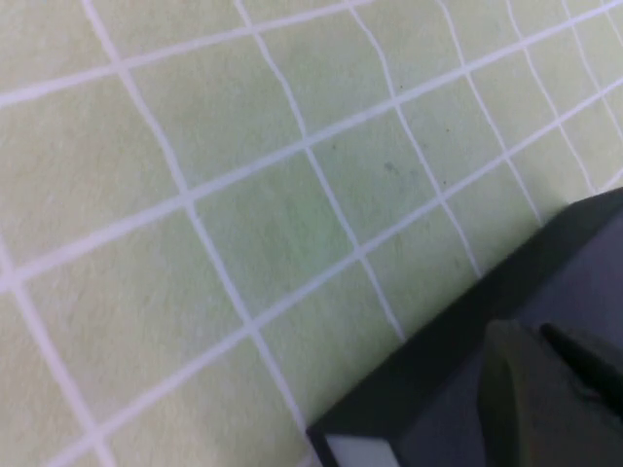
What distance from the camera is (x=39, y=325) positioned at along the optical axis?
5.42 inches

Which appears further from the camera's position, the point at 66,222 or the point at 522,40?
the point at 522,40

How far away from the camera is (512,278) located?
8.10 inches

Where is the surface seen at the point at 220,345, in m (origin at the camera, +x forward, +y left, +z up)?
(0.160, 0.024, -0.028)

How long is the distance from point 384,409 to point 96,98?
0.112m

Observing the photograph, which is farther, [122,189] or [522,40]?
[522,40]

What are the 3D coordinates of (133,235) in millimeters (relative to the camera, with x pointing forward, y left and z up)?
(154, 46, 1)

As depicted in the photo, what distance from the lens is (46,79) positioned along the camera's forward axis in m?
0.152

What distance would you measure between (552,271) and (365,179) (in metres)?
0.068

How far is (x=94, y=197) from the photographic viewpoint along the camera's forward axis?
0.151m

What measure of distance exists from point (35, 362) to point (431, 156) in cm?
15.3

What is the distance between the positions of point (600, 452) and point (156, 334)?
0.110 meters

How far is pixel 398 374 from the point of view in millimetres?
173

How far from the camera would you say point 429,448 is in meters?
0.142

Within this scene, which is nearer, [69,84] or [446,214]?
[69,84]

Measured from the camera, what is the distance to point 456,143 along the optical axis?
233 millimetres

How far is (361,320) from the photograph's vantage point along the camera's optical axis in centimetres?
18.8

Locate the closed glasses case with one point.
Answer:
(458, 380)
